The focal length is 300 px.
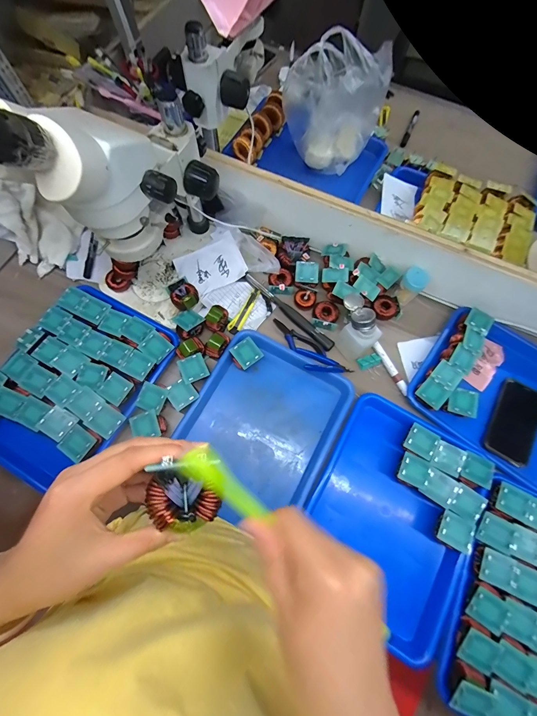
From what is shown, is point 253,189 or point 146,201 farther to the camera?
point 253,189

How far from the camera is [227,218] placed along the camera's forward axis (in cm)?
66.0

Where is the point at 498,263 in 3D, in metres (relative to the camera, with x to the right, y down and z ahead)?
(0.410, -0.169, 0.540)

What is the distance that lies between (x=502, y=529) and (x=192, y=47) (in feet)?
2.978

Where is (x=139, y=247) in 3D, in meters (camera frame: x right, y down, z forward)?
(-0.192, -0.166, 0.452)

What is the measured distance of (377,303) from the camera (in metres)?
0.617

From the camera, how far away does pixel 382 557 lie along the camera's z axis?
50.6 centimetres

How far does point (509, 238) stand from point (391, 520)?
627mm

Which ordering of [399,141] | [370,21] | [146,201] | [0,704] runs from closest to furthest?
[0,704], [146,201], [399,141], [370,21]

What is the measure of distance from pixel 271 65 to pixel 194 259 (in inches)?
29.27

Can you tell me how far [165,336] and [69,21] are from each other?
1.403 metres

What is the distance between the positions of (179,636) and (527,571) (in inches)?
21.08

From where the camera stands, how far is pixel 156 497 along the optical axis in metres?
0.189

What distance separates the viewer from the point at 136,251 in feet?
1.483

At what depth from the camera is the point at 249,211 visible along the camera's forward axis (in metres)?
0.606

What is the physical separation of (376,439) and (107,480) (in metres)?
0.464

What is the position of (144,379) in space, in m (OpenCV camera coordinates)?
(-0.216, 0.038, 0.526)

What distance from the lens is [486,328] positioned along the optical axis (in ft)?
1.906

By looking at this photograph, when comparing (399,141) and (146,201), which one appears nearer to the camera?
(146,201)

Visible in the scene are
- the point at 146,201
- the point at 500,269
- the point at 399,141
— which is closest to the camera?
the point at 146,201

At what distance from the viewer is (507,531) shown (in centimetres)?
47.2

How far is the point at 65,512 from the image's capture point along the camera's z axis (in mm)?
176

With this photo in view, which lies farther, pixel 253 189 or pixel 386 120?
pixel 386 120
